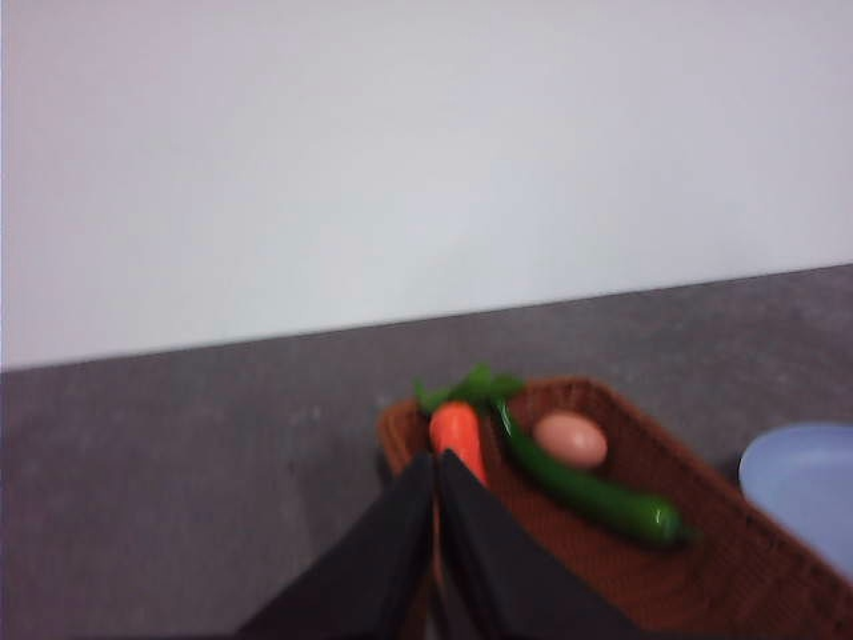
> Trading the positions of the carrot at (455, 430) and the green pepper at (647, 519), which of them, the carrot at (455, 430) or the green pepper at (647, 519), moves to the right?
The carrot.
> To get the green pepper at (647, 519) sliding toward the carrot at (455, 430), which side of it do I hit, left or right, camera view?
Right.
